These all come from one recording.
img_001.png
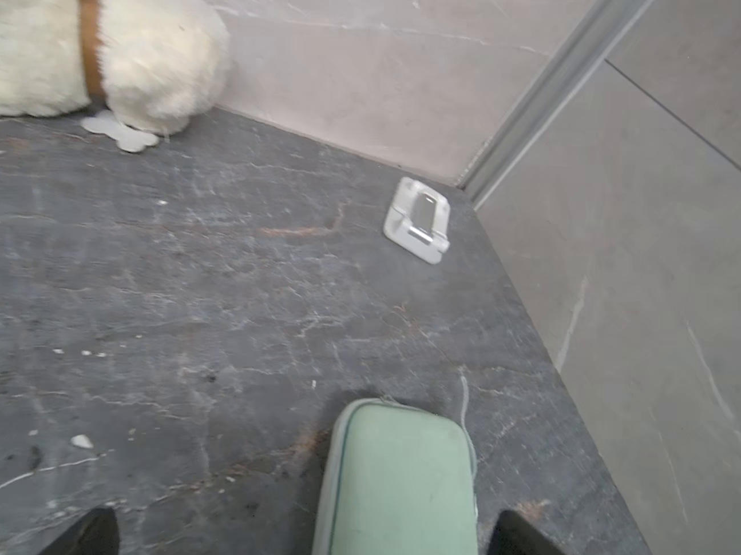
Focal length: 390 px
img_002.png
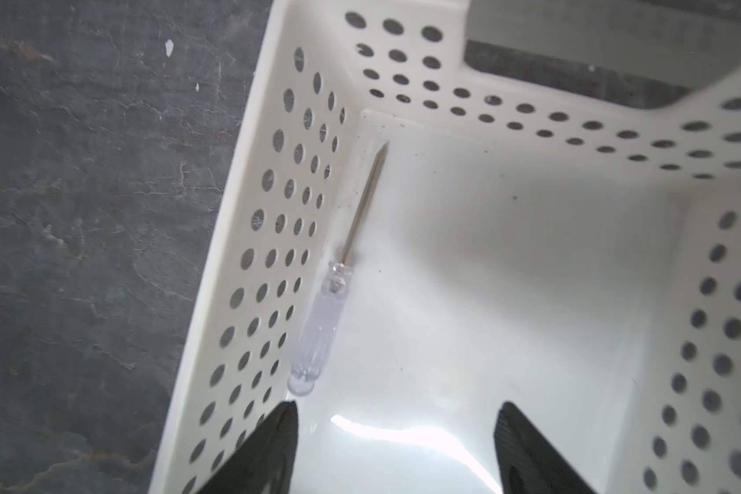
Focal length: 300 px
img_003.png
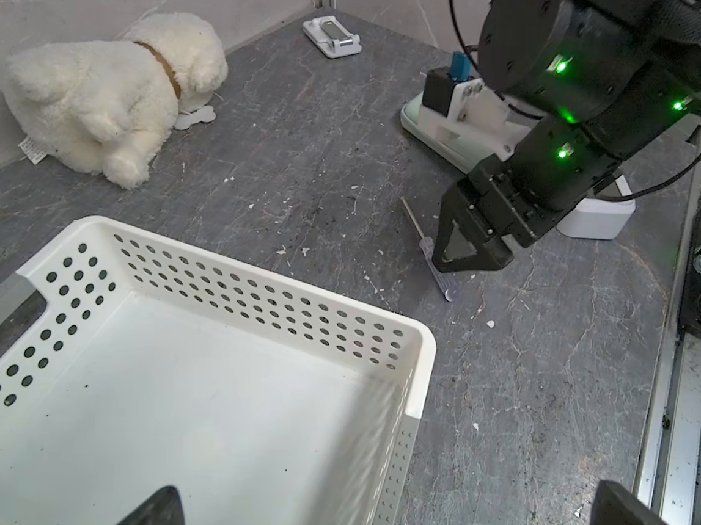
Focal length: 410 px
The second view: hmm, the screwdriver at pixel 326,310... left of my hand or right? left
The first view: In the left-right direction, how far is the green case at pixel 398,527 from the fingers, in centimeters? right: 3.9
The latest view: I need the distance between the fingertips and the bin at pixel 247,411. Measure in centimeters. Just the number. 26.8
